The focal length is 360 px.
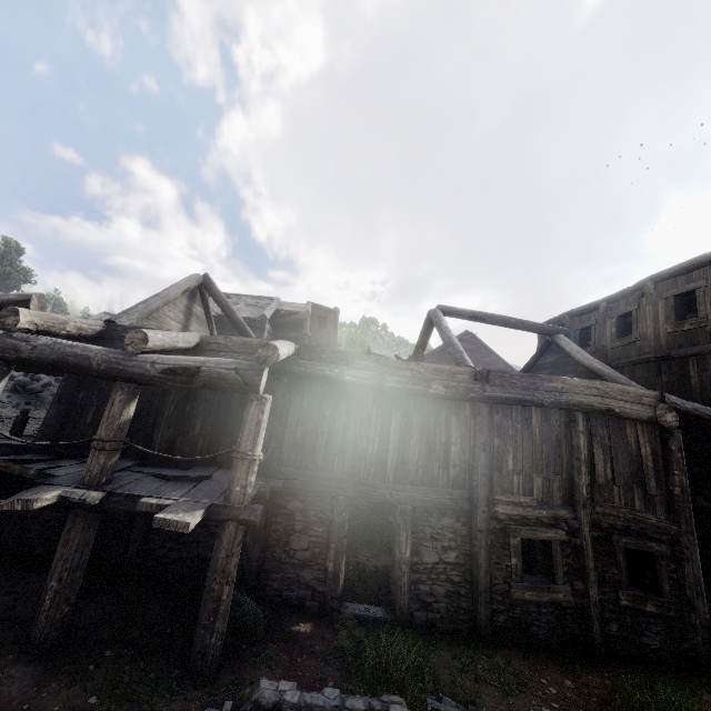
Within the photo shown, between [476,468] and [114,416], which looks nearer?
[114,416]

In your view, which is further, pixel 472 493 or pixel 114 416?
pixel 472 493

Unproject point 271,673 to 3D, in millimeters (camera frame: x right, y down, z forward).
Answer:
(-1299, 4928, 5504)

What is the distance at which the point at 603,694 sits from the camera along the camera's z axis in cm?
617

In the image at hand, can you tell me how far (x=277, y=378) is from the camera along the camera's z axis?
8.29 meters

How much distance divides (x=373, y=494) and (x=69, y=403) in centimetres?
710

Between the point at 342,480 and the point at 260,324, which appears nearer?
the point at 342,480

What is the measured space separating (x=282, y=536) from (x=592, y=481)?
725cm

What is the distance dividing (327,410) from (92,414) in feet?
17.2

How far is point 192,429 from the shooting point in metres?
8.00

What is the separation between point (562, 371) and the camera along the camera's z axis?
12.8 m

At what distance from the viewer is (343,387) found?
8.48 metres

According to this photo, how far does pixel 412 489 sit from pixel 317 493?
7.03 ft

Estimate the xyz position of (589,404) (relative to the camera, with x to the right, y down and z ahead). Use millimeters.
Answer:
(5689, 1203, 8648)

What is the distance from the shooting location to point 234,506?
5602mm

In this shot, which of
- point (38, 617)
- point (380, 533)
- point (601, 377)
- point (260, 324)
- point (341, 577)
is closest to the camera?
point (38, 617)

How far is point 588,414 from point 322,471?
6.57 m

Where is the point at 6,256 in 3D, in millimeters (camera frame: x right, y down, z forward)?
(-51997, -14797, 52906)

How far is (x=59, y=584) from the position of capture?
5.29 m

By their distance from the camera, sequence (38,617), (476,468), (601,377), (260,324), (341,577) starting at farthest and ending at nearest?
(260,324)
(601,377)
(476,468)
(341,577)
(38,617)

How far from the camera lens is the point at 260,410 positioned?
601 cm

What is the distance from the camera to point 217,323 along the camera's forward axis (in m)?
22.0

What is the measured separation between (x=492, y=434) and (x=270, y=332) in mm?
18272
